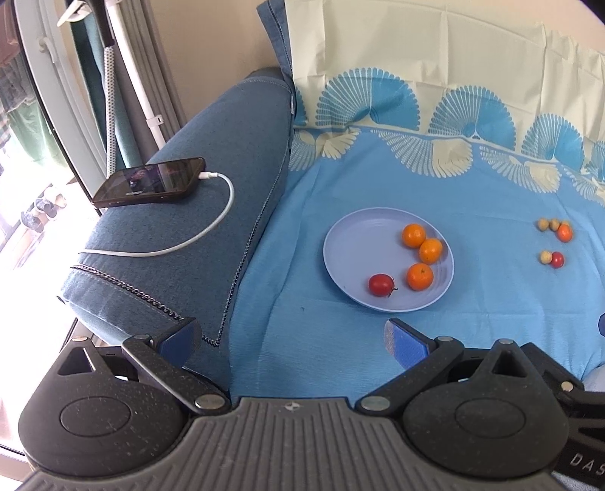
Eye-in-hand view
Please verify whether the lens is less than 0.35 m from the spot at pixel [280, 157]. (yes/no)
No
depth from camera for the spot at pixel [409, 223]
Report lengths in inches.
16.8 in
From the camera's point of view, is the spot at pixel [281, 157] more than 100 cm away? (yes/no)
No
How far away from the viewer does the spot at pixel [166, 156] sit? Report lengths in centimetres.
36.6 cm
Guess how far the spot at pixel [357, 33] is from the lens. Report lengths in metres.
0.492 m
